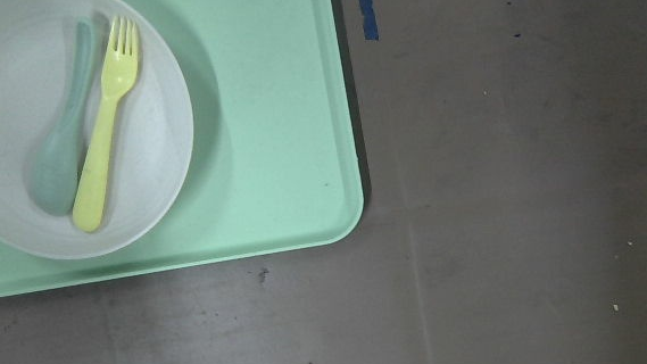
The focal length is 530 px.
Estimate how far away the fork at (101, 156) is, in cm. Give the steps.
Physical span ~ 16.3 cm
Opposite edges: (86, 231), (130, 21)
Span in the image = sqrt((130 - 86)**2 + (231 - 21)**2) = 215 px
Depth = focal length * physical span / span in the image = 530 * 16.3 / 215 = 40.2 cm
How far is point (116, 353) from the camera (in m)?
0.437
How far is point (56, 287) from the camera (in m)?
0.417
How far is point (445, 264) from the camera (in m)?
0.427
